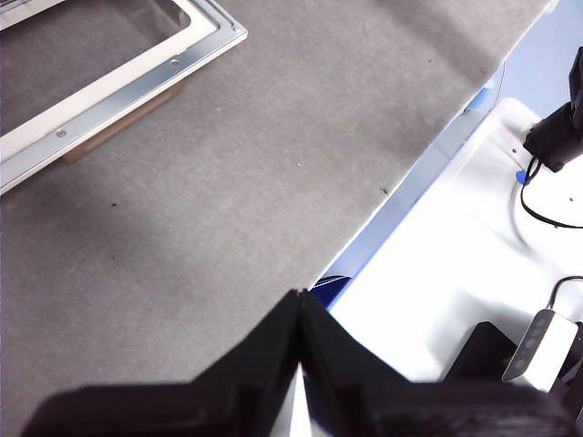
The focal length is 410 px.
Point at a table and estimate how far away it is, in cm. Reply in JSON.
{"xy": [229, 182], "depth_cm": 41.5}
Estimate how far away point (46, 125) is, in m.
0.343
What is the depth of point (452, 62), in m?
0.553
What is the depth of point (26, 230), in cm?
35.4
